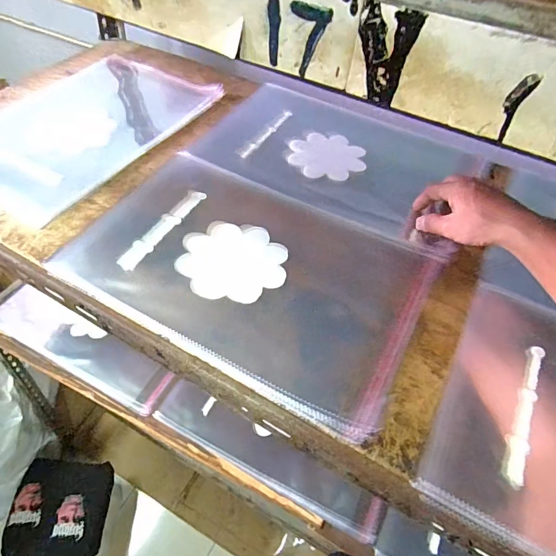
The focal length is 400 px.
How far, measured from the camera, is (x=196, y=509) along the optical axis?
1.180 m

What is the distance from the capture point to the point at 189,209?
0.522 metres

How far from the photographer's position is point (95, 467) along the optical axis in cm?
105.2

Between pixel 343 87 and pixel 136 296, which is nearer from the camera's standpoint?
pixel 343 87

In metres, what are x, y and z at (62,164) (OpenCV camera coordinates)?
(-0.305, -0.160, 0.568)

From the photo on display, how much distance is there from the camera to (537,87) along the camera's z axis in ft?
0.414

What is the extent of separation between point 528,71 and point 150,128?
587 mm

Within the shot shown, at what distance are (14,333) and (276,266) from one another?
1.873ft

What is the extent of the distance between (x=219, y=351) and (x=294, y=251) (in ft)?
0.521

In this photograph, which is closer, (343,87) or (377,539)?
(343,87)

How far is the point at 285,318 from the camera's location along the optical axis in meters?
0.430

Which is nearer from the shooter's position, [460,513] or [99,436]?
[460,513]

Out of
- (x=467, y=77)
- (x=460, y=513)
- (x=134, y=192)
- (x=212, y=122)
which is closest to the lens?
(x=467, y=77)

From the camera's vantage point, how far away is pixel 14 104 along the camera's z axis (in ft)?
2.177

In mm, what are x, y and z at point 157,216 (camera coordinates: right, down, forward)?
(-154, -77, 512)

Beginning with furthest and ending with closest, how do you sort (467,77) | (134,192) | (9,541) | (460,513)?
1. (9,541)
2. (134,192)
3. (460,513)
4. (467,77)

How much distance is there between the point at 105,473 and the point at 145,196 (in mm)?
887

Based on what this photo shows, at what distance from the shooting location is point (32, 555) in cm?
94.0

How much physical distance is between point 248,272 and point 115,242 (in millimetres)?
167

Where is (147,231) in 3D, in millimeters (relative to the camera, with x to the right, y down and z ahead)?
(-162, -56, 496)

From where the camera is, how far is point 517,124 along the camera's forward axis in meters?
0.134

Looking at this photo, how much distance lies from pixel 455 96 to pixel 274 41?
6.8cm

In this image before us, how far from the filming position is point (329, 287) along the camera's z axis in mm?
463
